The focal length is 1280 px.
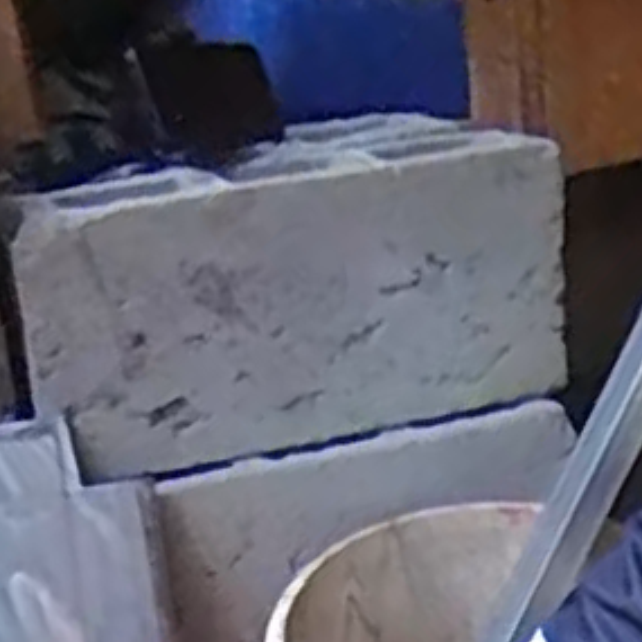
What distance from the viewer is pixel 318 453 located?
93.9 cm

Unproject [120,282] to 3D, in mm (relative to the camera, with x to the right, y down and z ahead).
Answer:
(-133, -25, 854)

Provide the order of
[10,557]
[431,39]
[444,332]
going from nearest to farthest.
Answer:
1. [10,557]
2. [444,332]
3. [431,39]

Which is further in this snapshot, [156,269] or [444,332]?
[444,332]

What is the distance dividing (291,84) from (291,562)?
41.2 cm

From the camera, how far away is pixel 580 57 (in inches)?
47.25

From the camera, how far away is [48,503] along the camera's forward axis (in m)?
0.86

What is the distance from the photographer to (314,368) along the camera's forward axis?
0.92 m

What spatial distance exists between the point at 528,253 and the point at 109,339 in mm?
314

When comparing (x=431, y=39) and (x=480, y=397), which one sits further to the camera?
(x=431, y=39)

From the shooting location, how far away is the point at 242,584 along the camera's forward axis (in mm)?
938

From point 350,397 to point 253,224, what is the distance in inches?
5.97

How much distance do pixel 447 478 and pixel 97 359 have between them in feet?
0.94

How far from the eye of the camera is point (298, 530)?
0.94 m

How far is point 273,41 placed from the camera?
1.09 metres

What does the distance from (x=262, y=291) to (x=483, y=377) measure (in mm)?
190

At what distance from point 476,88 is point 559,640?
81.4 centimetres

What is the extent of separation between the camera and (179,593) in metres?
0.92

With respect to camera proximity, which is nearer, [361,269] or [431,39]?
[361,269]

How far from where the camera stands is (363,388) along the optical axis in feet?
3.08

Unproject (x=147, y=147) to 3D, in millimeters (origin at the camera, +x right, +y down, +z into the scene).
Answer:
(-130, -129, 970)

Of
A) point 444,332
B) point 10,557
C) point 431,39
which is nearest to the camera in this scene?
point 10,557

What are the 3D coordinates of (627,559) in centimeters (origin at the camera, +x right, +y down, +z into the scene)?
(9.8, 7.6, 40.4)
